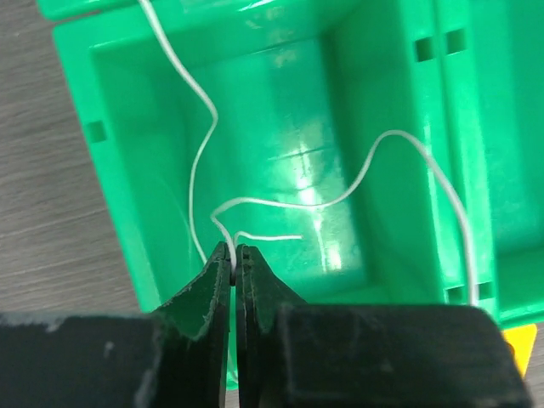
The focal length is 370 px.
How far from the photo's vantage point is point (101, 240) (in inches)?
8.10

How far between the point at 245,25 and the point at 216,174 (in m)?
0.09

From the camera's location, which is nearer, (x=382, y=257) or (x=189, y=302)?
(x=189, y=302)

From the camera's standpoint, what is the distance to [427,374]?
3.2cm

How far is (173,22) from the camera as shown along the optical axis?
0.11 m

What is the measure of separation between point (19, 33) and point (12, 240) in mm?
113

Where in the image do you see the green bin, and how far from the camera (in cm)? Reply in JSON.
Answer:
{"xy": [98, 127], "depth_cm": 11.8}

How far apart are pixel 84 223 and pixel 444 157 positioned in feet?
0.60

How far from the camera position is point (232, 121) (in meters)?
0.19

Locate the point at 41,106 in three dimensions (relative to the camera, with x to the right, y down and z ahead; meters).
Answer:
(-0.124, -0.052, 0.187)

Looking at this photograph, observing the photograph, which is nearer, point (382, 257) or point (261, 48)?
point (261, 48)

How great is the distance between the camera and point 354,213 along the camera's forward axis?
21.1 centimetres

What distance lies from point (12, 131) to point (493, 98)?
0.26 meters

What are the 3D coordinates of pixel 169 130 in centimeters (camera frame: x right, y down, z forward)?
(-5.3, -3.8, 18.6)

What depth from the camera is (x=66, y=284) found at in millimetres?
210

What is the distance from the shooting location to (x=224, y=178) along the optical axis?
20.1cm

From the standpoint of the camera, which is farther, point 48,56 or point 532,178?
point 532,178

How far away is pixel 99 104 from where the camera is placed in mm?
116
